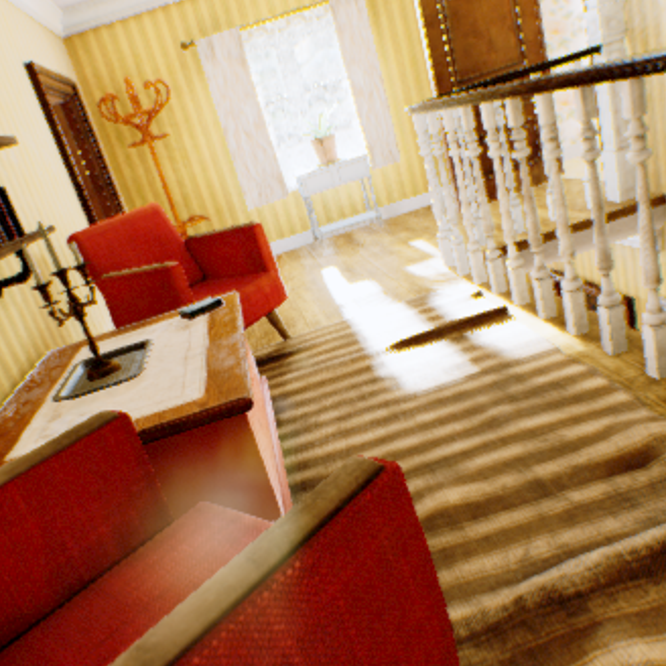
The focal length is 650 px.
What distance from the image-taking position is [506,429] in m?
2.68

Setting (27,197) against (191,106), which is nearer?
(27,197)

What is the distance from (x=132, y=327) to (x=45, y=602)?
2.15 meters

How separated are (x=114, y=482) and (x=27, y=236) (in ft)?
5.55

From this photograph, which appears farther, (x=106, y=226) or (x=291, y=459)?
(x=106, y=226)

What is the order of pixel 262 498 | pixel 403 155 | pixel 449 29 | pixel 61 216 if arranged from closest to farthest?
1. pixel 262 498
2. pixel 61 216
3. pixel 449 29
4. pixel 403 155

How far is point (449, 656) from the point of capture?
1133mm

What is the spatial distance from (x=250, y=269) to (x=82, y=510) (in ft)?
10.5

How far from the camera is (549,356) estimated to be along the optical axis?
325 cm

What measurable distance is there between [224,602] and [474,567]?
1360mm

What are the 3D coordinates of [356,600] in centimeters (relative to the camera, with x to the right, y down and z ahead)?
(3, 40, 95)

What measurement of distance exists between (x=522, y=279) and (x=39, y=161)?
347 centimetres

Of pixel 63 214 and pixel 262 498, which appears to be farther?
pixel 63 214

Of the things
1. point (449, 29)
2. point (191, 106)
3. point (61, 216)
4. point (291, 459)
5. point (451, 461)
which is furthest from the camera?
point (191, 106)

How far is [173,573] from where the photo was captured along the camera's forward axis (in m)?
1.46

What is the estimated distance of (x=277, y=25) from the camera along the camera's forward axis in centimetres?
757

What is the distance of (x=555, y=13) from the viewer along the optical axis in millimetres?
8067

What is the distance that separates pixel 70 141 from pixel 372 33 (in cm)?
363

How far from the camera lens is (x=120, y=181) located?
7703 millimetres

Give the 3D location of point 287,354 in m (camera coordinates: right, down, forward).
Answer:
(-0.32, 0.15, 4.31)

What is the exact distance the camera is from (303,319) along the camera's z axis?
16.9 feet

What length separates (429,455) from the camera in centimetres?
266

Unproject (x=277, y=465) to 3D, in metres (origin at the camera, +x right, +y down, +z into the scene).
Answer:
(-0.24, 0.56, 2.67)
